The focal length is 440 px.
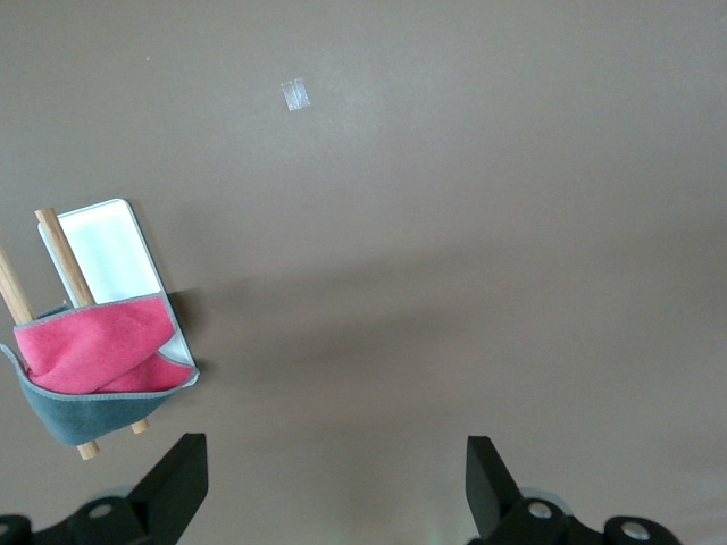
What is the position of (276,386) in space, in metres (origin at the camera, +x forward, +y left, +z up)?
(0.564, 0.116, -0.140)

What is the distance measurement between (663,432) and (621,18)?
20.74 inches

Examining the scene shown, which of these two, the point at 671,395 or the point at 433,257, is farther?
the point at 671,395

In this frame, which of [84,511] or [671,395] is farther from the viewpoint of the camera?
[671,395]

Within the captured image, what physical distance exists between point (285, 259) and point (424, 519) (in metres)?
0.415

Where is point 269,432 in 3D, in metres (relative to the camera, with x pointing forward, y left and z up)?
(0.579, 0.128, -0.204)

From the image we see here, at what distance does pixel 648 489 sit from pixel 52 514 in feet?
2.715

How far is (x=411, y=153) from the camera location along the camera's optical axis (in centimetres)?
50.6

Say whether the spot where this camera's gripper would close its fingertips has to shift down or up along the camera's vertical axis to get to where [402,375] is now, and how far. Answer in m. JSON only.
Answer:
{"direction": "down", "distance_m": 0.064}

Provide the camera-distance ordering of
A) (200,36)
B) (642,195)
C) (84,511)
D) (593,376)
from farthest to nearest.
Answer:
(593,376)
(642,195)
(200,36)
(84,511)

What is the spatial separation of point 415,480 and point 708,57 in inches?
24.65

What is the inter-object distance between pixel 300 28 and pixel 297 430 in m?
0.484

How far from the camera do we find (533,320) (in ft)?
1.824

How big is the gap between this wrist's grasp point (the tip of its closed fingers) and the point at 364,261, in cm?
37.7

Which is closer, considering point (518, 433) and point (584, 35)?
point (584, 35)

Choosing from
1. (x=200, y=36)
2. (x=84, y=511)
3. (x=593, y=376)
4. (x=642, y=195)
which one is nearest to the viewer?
(x=84, y=511)

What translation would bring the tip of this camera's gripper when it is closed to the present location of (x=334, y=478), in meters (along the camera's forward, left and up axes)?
(0.434, 0.034, -0.212)

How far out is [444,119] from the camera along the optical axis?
19.64 inches

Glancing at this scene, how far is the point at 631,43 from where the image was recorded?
1.599 ft

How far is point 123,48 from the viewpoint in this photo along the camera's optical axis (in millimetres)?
471

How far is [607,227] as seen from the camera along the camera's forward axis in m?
0.533

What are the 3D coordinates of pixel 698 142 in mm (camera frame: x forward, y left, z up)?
(514, -390, 159)

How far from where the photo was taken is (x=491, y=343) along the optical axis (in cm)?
56.1

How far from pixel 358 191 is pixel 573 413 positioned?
410mm

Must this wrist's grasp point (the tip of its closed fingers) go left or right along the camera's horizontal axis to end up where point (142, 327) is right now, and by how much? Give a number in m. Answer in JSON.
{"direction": "left", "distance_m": 0.220}

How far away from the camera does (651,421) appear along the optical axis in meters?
0.594

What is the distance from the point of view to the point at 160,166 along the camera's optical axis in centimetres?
49.9
